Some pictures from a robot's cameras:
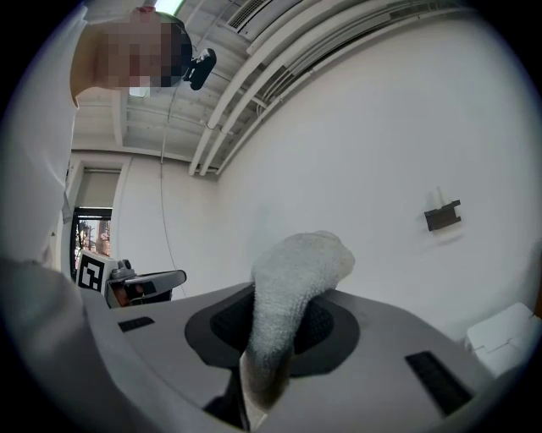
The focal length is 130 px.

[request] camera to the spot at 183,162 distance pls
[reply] 1.97 meters.
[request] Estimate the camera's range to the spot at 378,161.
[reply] 0.61 meters.
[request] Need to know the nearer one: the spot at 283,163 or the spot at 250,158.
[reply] The spot at 283,163.
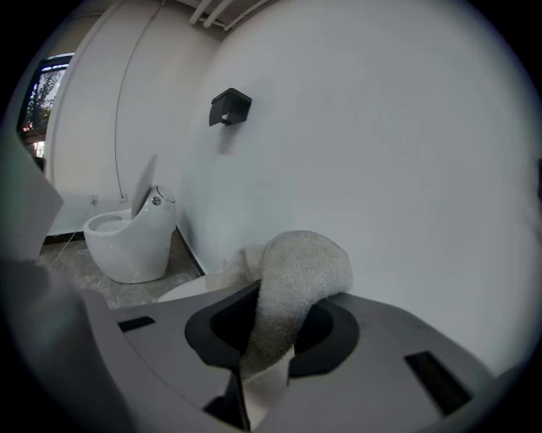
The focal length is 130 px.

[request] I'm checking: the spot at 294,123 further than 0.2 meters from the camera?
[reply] Yes.
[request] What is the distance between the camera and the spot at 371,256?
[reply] 0.25 meters.
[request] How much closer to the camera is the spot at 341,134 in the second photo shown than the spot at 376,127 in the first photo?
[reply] 0.32 meters.
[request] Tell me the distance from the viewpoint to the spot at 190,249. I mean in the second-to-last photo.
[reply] 1.66 meters.
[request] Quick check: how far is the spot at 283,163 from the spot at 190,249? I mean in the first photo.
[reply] 1.70 meters.
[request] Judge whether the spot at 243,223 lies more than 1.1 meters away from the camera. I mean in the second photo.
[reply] No.
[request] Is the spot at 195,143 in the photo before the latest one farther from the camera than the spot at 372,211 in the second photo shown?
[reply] Yes.
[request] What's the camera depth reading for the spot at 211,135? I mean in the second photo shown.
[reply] 0.69 meters.
